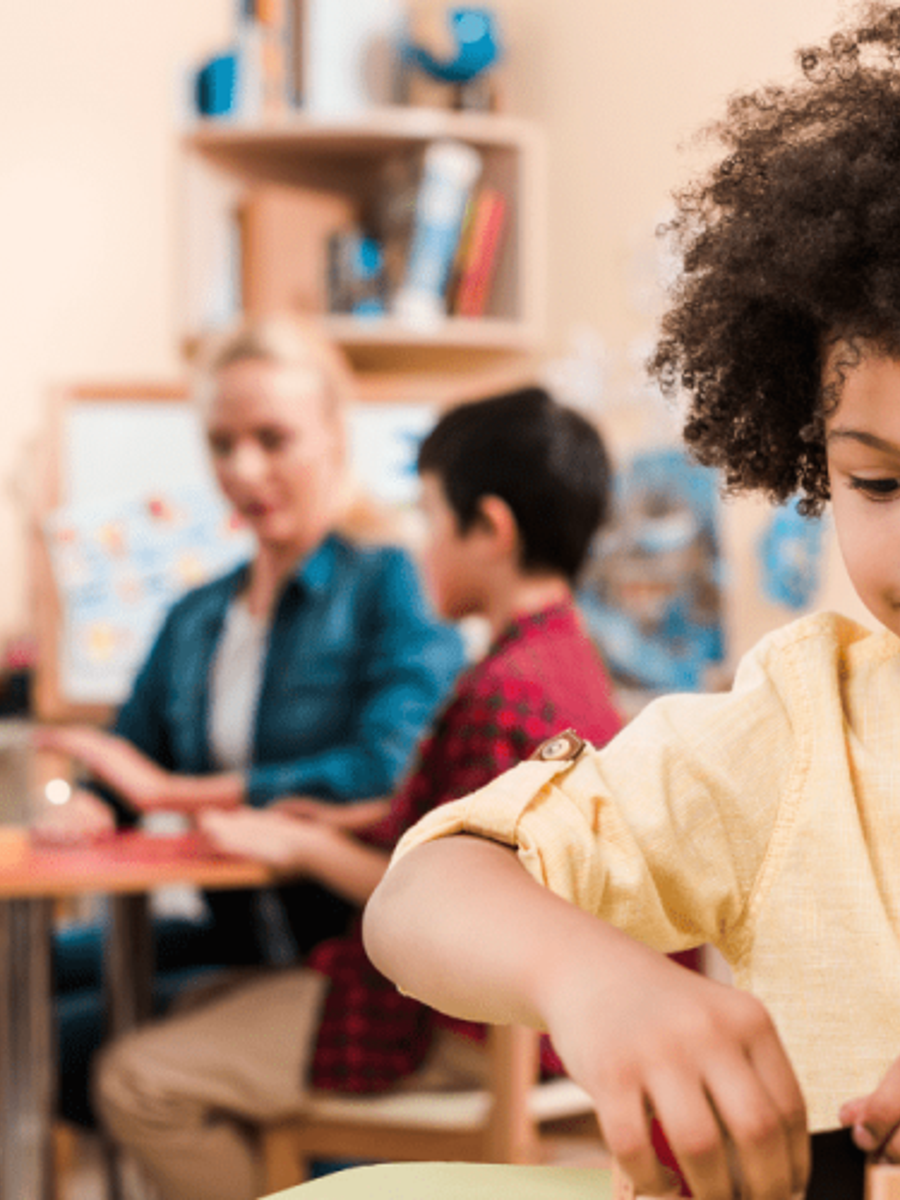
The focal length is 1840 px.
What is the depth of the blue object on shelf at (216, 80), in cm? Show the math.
Edges: (217, 53), (213, 118)
Actual size ≈ 13.1 cm
Apparent size = sqrt((217 - 213)^2 + (118 - 53)^2) = 65 px
Depth = focal length * actual size / apparent size = 1840 * 13.1 / 65 = 370.8 cm
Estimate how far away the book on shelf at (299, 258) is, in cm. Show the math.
Edges: (297, 187), (298, 315)
Actual size ≈ 25.6 cm
Apparent size = sqrt((298 - 297)^2 + (315 - 187)^2) = 128 px
Depth = focal length * actual size / apparent size = 1840 * 25.6 / 128 = 368.0 cm
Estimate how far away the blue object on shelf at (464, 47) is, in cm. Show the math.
Edges: (399, 45), (500, 44)
Actual size ≈ 21.3 cm
Apparent size = sqrt((500 - 399)^2 + (45 - 44)^2) = 101 px
Depth = focal length * actual size / apparent size = 1840 * 21.3 / 101 = 388.0 cm
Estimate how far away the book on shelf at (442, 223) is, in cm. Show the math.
Edges: (456, 141), (415, 328)
Actual size ≈ 38.5 cm
Apparent size = sqrt((456 - 415)^2 + (328 - 141)^2) = 191 px
Depth = focal length * actual size / apparent size = 1840 * 38.5 / 191 = 370.9 cm
